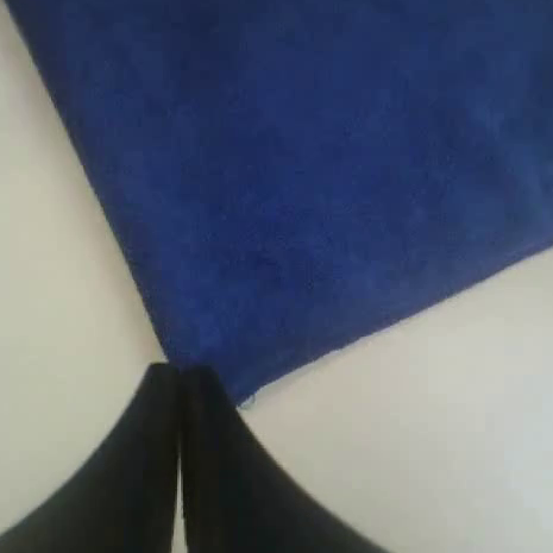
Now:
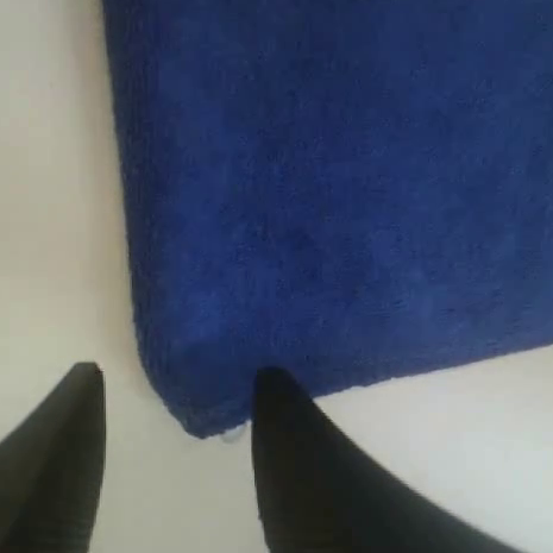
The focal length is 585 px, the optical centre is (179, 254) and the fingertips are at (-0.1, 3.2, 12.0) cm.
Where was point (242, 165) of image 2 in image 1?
[200, 225]
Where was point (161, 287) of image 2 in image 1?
[170, 318]
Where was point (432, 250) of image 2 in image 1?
[359, 238]
